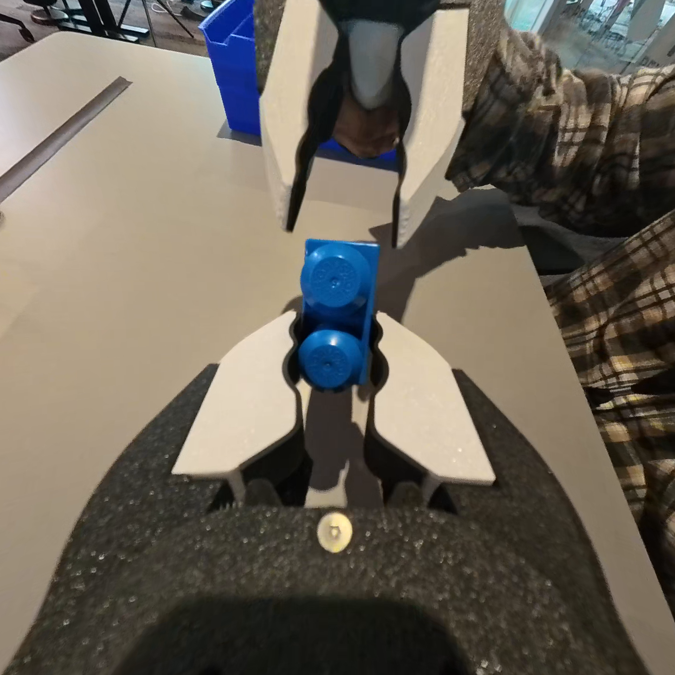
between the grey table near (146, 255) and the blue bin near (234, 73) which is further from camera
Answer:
the blue bin
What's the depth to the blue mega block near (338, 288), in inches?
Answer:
4.1 inches
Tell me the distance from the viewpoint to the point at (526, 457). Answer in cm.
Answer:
6.7 centimetres
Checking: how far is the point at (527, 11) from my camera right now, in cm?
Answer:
332.7 centimetres
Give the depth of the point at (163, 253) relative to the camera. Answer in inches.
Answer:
11.0 inches
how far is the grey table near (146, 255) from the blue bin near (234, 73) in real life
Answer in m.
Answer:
0.255 metres
